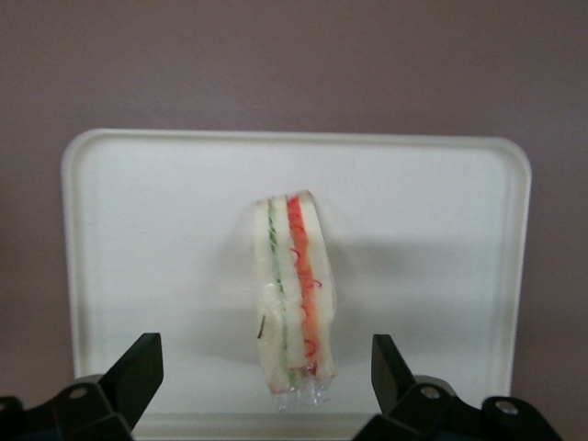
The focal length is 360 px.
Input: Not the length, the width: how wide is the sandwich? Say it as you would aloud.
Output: five centimetres
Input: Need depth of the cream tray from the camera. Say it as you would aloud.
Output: thirty centimetres
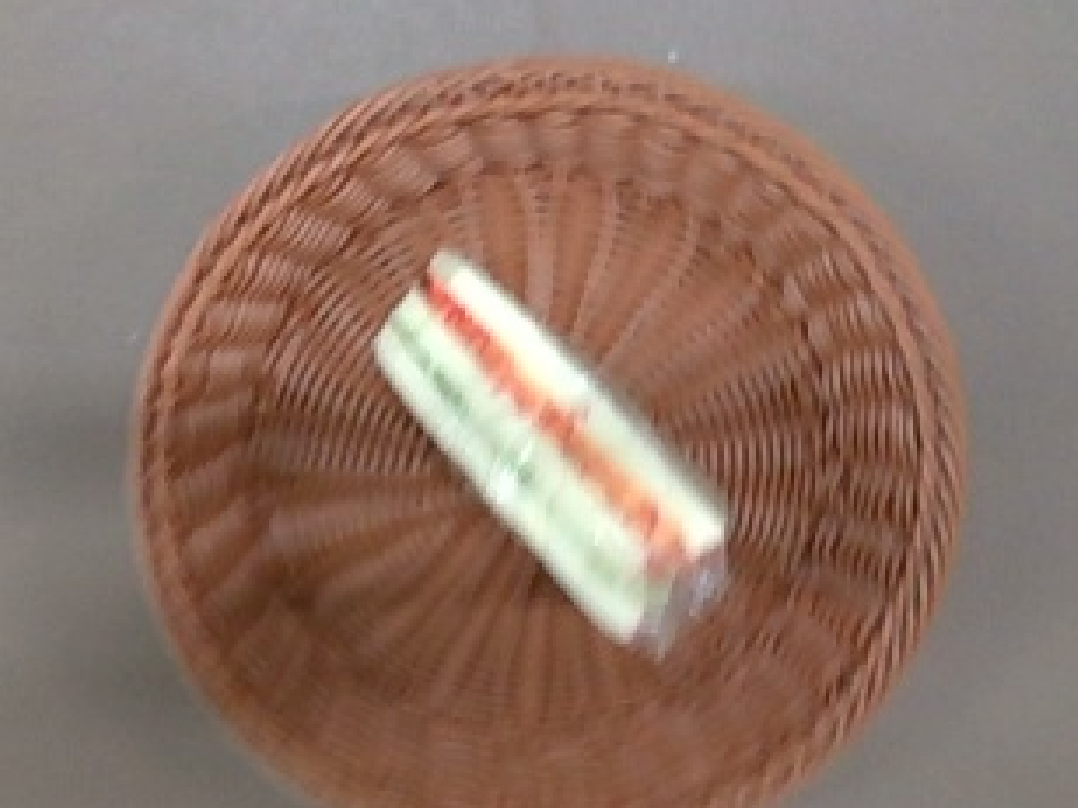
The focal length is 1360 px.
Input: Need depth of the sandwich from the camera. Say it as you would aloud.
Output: forty-three centimetres
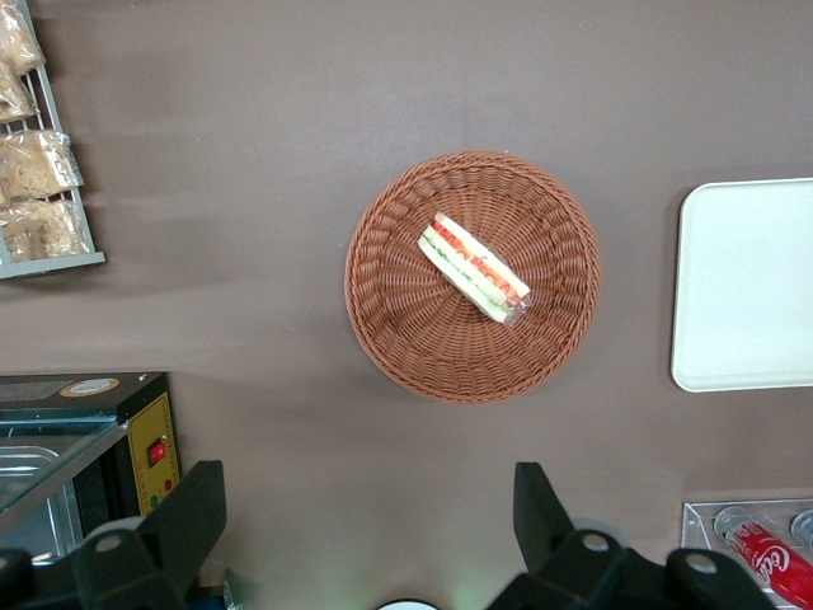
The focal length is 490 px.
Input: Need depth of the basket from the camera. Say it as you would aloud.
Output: sixty centimetres
